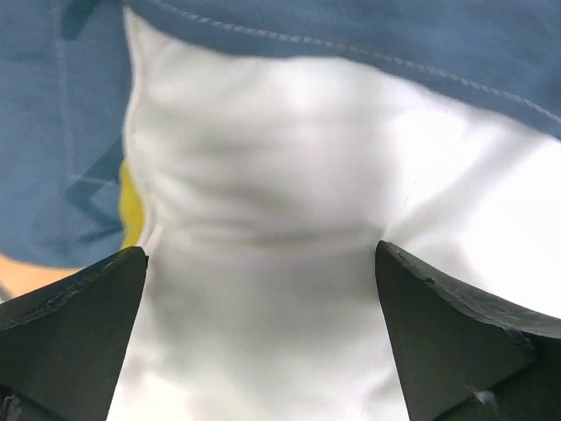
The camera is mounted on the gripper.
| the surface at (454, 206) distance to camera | 14 cm |
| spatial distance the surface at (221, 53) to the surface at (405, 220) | 8 cm |
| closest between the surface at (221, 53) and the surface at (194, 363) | the surface at (221, 53) |
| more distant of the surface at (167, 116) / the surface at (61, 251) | the surface at (61, 251) |
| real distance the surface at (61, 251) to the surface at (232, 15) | 17 cm |
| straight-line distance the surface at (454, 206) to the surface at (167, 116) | 10 cm |
